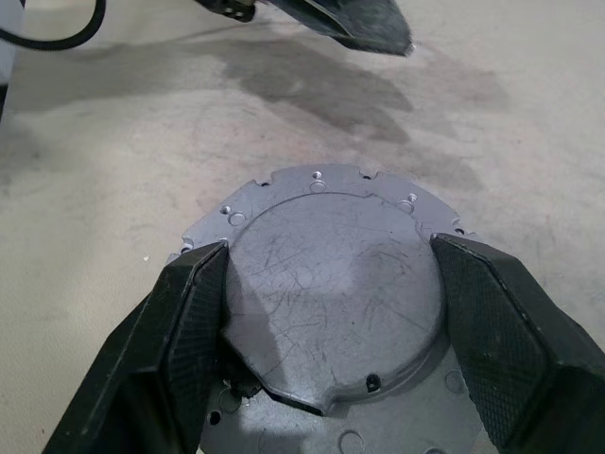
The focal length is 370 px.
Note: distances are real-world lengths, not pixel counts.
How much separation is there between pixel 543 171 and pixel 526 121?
3.6 centimetres

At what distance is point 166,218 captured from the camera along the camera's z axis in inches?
5.66

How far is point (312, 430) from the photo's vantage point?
0.252ft

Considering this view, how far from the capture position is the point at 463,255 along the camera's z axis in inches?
3.39

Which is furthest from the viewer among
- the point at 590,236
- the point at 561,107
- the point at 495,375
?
the point at 561,107

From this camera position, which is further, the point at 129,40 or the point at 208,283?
the point at 129,40

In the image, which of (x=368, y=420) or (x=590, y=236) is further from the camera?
(x=590, y=236)

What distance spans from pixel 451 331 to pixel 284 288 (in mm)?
42

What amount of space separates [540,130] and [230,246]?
169 millimetres

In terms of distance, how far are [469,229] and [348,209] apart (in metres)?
0.06

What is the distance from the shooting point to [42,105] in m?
0.18

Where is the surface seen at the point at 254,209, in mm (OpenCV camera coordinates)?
(-13, -5, 112)

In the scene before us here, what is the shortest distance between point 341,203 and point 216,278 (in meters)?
0.04

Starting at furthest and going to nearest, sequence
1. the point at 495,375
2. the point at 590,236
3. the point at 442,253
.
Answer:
1. the point at 590,236
2. the point at 442,253
3. the point at 495,375

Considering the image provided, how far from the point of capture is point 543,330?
6.1 cm

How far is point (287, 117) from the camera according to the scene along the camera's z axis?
18.6 cm

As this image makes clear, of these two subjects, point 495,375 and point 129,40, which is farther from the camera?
point 129,40

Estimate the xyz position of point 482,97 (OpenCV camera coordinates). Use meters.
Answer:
(0.099, -0.069, 0.199)

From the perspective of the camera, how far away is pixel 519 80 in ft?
0.69

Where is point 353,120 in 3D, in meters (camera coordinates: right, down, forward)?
(0.028, -0.052, 0.186)

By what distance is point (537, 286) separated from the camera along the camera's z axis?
0.07 meters

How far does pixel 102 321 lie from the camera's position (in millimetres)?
118

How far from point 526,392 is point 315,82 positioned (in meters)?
0.18
